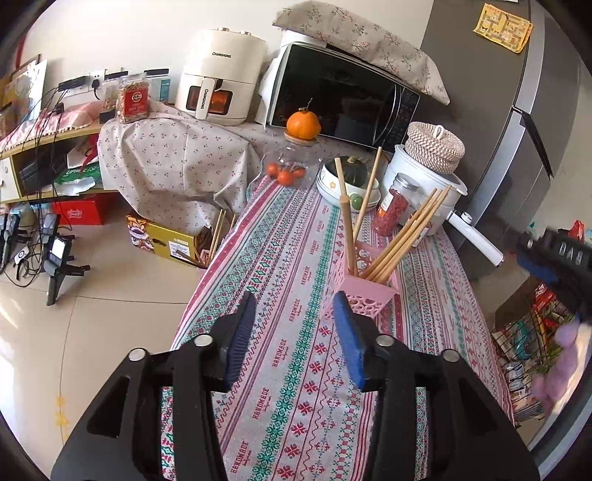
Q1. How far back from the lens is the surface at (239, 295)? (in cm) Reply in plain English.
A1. The estimated depth of the surface at (239, 295) from the camera is 31.0 cm.

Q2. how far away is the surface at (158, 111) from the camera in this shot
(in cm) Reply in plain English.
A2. The surface at (158, 111) lies at roughly 51.2 cm from the camera.

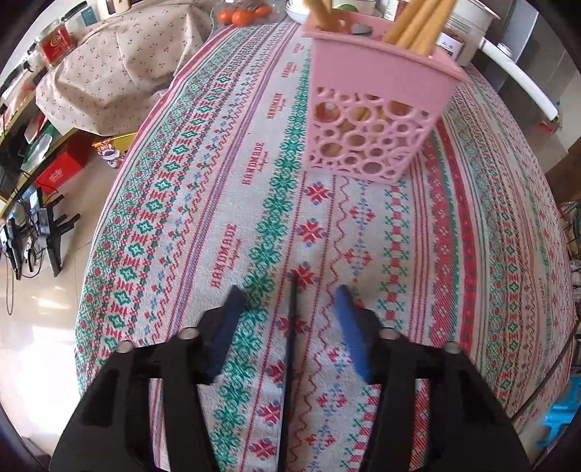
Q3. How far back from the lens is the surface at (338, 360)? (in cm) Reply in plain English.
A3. The estimated depth of the surface at (338, 360) from the camera is 11.1 cm.

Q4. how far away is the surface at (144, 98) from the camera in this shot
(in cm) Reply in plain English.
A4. The surface at (144, 98) lies at roughly 43.4 cm from the camera.

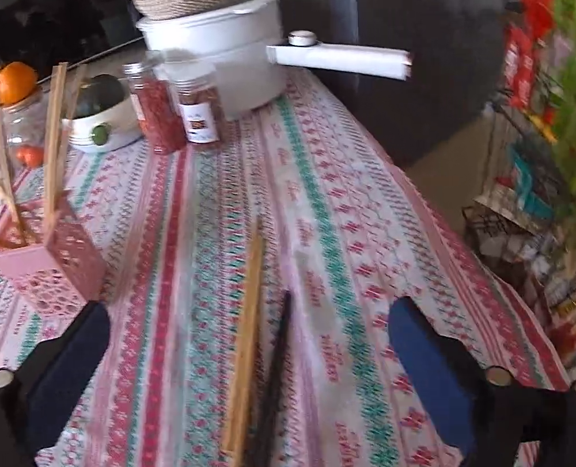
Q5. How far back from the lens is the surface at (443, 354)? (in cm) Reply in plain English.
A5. The estimated depth of the surface at (443, 354) from the camera is 8.3 cm.

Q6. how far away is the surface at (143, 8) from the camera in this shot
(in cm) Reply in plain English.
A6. The surface at (143, 8) lies at roughly 41.6 cm from the camera.

